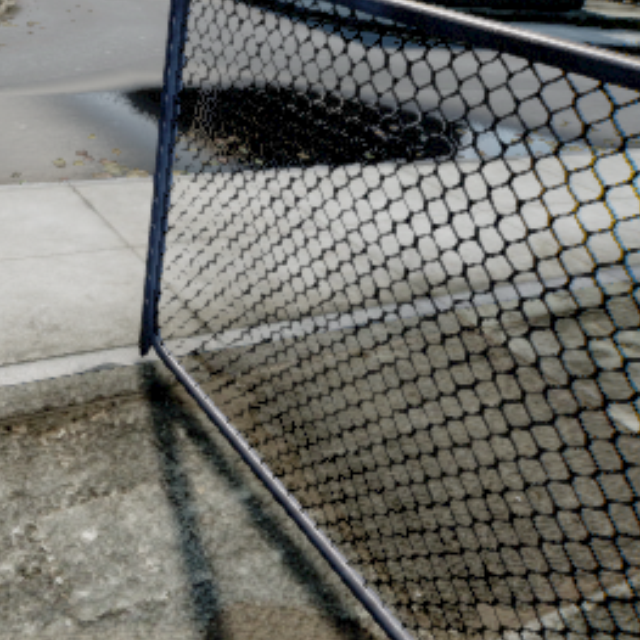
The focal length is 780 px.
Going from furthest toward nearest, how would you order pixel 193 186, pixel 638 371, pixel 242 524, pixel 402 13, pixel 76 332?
pixel 193 186
pixel 638 371
pixel 76 332
pixel 242 524
pixel 402 13

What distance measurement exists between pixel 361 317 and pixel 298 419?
4.54 feet

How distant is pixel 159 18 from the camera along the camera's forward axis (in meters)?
16.9

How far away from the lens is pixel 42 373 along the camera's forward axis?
4.09 meters

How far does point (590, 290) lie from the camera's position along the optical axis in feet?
21.7

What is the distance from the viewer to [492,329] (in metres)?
5.66

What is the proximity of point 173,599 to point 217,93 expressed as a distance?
9627 mm

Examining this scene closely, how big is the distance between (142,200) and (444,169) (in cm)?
378

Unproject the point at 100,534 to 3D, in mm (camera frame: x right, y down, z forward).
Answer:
(-937, 913, 3176)

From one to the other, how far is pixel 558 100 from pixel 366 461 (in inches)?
486

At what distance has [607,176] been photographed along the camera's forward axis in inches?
387

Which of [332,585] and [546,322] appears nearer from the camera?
[332,585]

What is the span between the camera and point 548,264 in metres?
6.97

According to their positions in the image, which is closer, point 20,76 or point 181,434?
point 181,434

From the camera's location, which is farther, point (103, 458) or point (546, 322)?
point (546, 322)

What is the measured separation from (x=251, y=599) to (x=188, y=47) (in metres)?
13.1

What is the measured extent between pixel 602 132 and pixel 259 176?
726 centimetres

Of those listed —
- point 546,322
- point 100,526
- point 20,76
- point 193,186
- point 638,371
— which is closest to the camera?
point 100,526

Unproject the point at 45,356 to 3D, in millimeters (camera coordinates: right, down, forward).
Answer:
(-1579, 211, 4240)

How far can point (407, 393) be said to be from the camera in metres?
4.70

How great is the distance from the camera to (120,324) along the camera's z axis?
4716mm

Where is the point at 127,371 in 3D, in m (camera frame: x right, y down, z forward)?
(-1.10, 0.29, 4.29)

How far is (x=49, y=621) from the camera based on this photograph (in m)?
2.74
